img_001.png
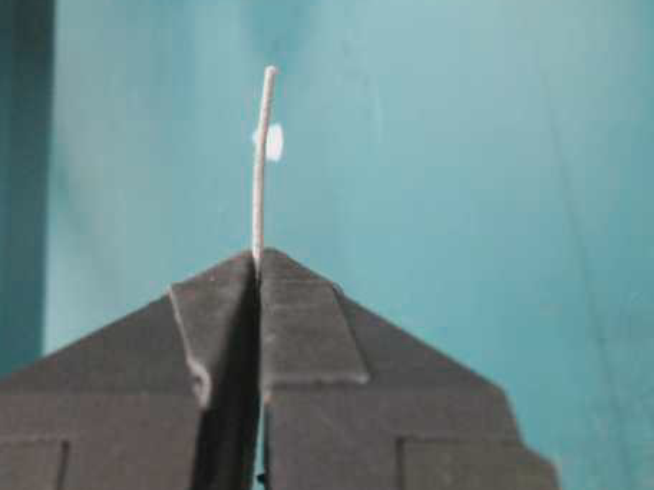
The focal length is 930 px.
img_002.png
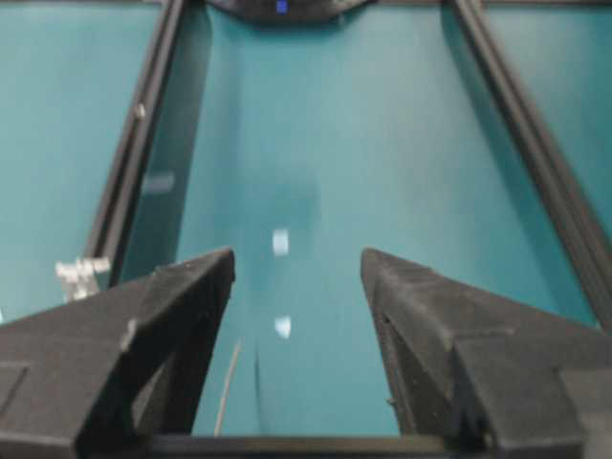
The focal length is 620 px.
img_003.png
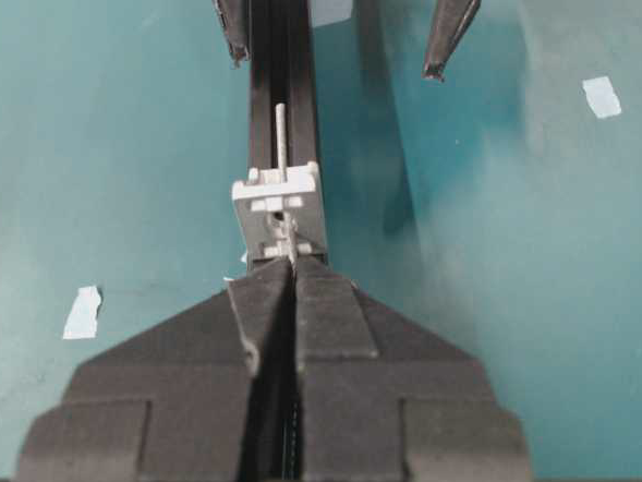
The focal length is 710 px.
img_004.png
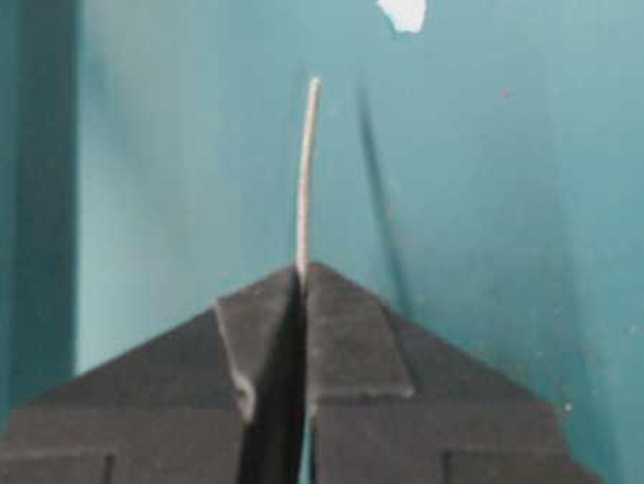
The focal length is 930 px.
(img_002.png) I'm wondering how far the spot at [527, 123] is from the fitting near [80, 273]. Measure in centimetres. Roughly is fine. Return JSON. {"answer_cm": 36}
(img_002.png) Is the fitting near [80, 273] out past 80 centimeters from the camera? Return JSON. {"answer": false}
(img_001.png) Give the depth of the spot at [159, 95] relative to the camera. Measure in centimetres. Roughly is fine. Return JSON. {"answer_cm": 31}
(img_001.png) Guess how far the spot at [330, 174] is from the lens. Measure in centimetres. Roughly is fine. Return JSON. {"answer_cm": 30}
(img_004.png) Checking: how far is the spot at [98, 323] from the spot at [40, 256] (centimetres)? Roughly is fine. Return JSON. {"answer_cm": 2}
